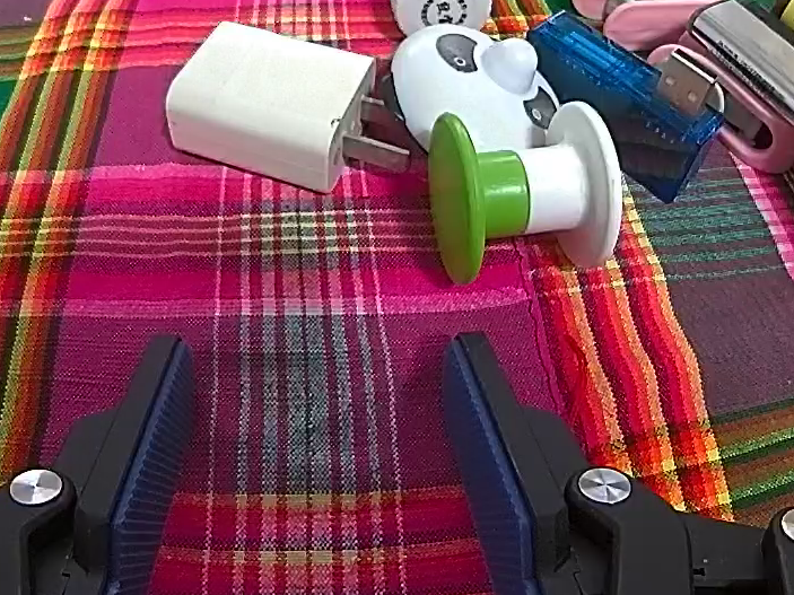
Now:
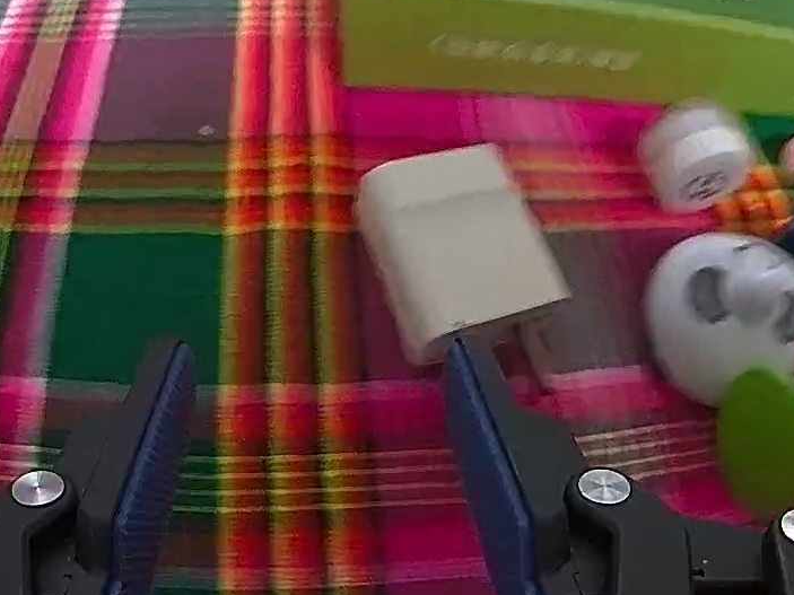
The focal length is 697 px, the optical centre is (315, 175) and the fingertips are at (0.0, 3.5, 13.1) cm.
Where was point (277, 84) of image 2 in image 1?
out of view
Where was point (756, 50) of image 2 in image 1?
out of view
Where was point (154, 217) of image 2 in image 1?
out of view
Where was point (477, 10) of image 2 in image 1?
out of view
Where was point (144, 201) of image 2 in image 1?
out of view
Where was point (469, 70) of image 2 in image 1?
out of view
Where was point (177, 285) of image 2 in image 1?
out of view
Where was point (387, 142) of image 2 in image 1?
[161, 13]
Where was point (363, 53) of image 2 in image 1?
out of view
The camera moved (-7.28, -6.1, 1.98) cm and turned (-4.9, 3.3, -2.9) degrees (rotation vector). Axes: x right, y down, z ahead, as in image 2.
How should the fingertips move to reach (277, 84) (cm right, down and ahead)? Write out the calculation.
In image 1: out of view, so can't triangulate
Depth by eye ~ 18.6 cm
Right of the camera = (x - centre x) * depth / focal length = (277 - 315) * 18.6 / 697 = -1.0 cm
Down from the camera = (y - centre y) * depth / focal length = (84 - 175) * 18.6 / 697 = -2.4 cm
Offset = (right, down, depth) - fingertips = (-1.0, -2.4, 18.6) - (0.0, 3.5, 13.1) = (-1.0, -5.9, 5.5) cm
Is that point where the fingertips would close? no
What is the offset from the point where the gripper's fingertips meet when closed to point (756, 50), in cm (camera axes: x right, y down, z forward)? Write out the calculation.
In image 1: out of view, so can't triangulate
Depth by eye ~ 17.2 cm
Right of the camera ~ 12.9 cm
Down from the camera ~ -3.7 cm
Offset = (right, down, depth) - fingertips = (12.9, -3.7, 17.2) - (0.0, 3.5, 13.1) = (12.9, -7.2, 4.1) cm
Is that point where the fingertips would close? no
